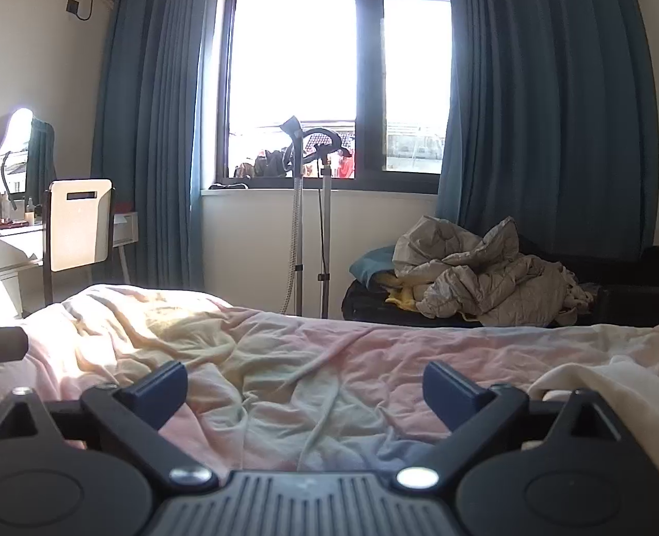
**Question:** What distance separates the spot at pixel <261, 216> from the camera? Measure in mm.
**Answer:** 1838

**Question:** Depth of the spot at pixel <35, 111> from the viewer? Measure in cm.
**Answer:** 134.8

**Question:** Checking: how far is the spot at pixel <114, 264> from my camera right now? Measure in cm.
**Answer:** 180.9

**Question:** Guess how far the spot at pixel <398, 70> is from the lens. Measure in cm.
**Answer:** 177.0

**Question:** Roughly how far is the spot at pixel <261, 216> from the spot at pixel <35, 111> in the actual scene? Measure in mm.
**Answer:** 1287

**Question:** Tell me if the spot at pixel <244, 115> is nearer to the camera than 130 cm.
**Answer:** No.

